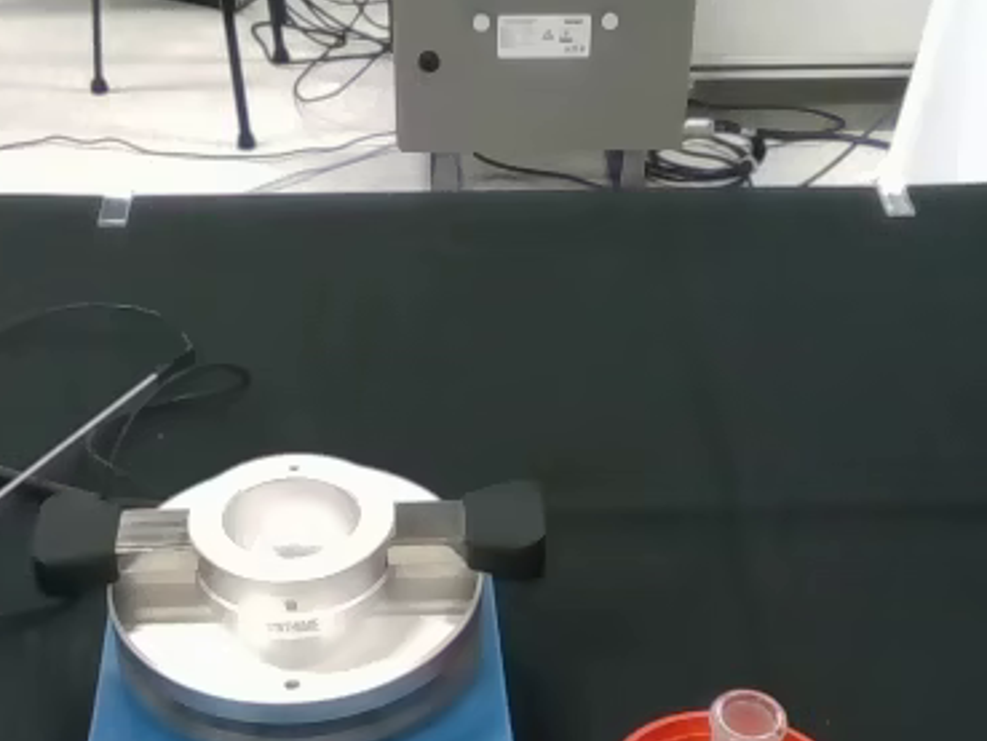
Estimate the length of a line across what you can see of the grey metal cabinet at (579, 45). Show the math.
Real span ≈ 42.3 cm
Edge pixels: (397, 45), (691, 45)
Span in pixels = 691 - 397 = 294 px
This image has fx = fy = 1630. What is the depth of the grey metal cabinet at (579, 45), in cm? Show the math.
Distance from the camera = focal length * real span / span in pixels = 1630 * 42.3 / 294 = 234.5 cm
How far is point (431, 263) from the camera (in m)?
0.989
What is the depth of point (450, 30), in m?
2.349
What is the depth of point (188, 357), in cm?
90.7
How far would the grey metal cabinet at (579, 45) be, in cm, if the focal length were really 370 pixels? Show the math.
Distance from the camera = focal length * real span / span in pixels = 370 * 42.3 / 294 = 53.2 cm
